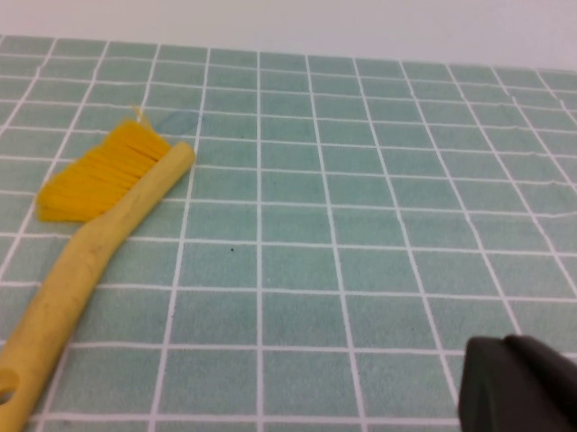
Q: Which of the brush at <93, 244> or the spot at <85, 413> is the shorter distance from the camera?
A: the spot at <85, 413>
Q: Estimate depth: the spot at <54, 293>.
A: 271 millimetres
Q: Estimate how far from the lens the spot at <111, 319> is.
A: 286 millimetres
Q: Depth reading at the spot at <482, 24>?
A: 538 millimetres
